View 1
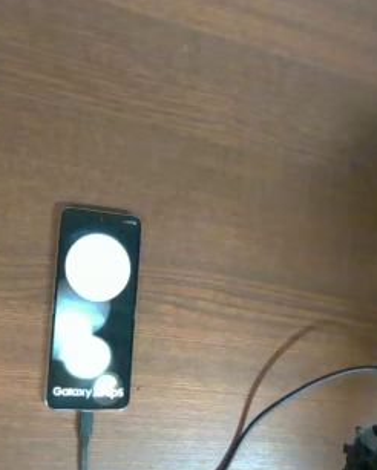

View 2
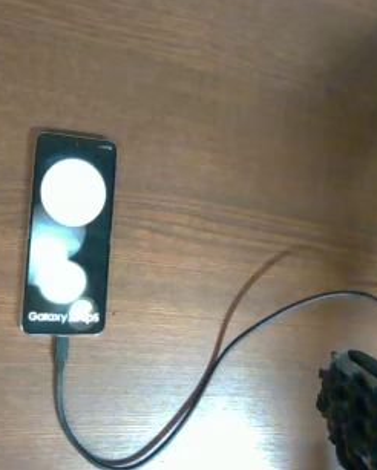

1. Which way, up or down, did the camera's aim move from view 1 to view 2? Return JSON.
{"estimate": "down"}
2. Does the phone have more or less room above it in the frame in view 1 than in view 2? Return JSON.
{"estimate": "more"}
